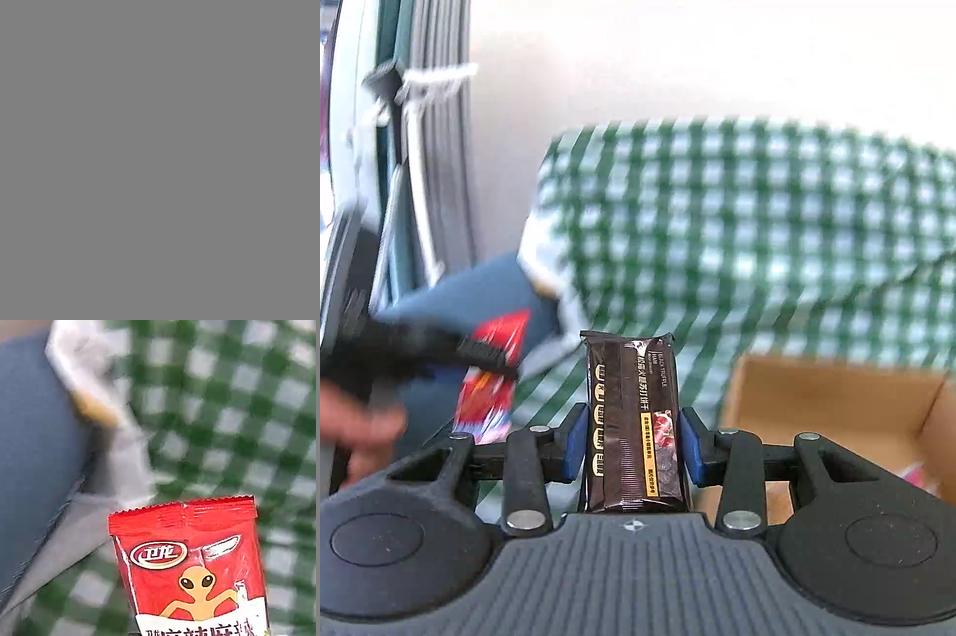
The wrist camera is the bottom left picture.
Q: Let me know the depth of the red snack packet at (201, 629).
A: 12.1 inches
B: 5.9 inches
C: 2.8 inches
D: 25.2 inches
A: B
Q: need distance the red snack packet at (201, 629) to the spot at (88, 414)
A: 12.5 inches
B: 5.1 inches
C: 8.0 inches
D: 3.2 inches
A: A
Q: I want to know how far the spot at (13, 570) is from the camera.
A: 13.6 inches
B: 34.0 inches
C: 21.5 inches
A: A
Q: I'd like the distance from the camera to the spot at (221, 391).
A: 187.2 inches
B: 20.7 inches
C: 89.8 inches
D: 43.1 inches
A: B
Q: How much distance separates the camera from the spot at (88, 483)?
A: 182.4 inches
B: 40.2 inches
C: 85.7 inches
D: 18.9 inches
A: D
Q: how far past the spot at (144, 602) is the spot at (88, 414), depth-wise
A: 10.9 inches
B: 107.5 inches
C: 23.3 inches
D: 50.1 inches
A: A
